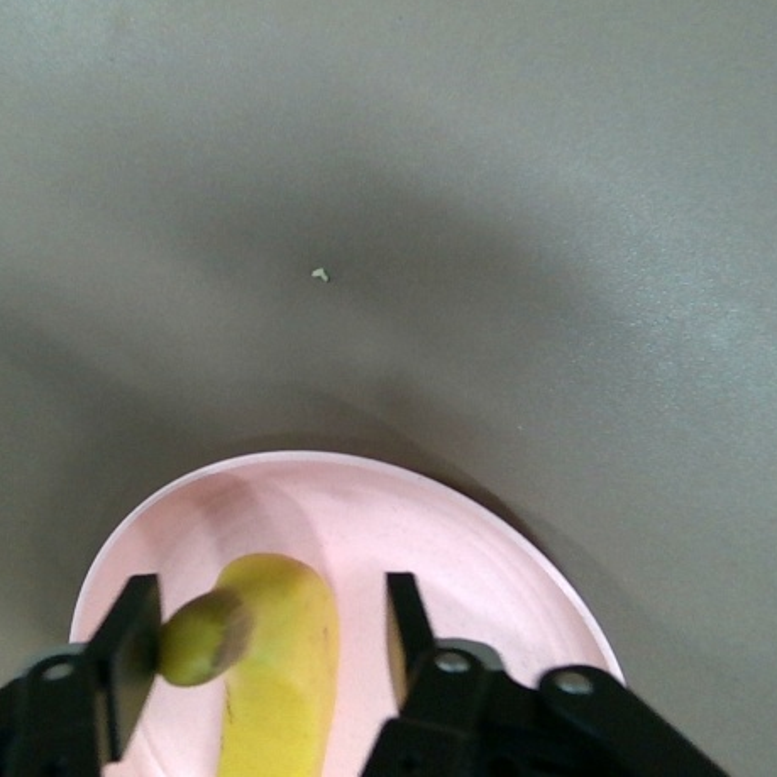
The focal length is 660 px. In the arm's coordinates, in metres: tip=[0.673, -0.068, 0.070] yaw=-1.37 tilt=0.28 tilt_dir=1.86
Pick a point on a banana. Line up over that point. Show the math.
Banana: pixel (264, 628)
Spot straight below the gripper: (329, 528)
Offset right in the image ≈ -0.008 m
Offset up in the image ≈ -0.013 m
Image right, in the arm's axes = (cos(yaw), sin(yaw)) = (cos(-1.37), sin(-1.37)) = (0.199, -0.980)
Image up, in the arm's axes = (-sin(yaw), cos(yaw)) = (0.980, 0.199)
Move = offset right * image right + offset up * image up = -0.008 * (0.199, -0.980) + (-0.013) * (0.980, 0.199) = (-0.014, 0.005) m
Target = tip + move = (0.673, -0.068) + (-0.014, 0.005) = (0.659, -0.063) m
Length of the move = sqrt((-0.014)^2 + 0.005^2) = 0.015 m
Lined up before moving (within 0.02 m)? 0.015 < 0.02, so yes
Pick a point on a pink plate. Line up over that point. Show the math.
Pink plate: pixel (363, 518)
Spot straight below the gripper: (329, 528)
Offset right in the image ≈ 0.011 m
Offset up in the image ≈ 0.004 m
Image right, in the arm's axes = (cos(yaw), sin(yaw)) = (cos(-1.37), sin(-1.37)) = (0.199, -0.980)
Image up, in the arm's axes = (-sin(yaw), cos(yaw)) = (0.980, 0.199)
Move = offset right * image right + offset up * image up = 0.011 * (0.199, -0.980) + 0.004 * (0.980, 0.199) = (0.006, -0.010) m
Target = tip + move = (0.673, -0.068) + (0.006, -0.010) = (0.679, -0.078) m
Length of the move = sqrt(0.006^2 + (-0.010)^2) = 0.012 m
Lined up before moving (within 0.02 m)? 0.012 < 0.02, so yes
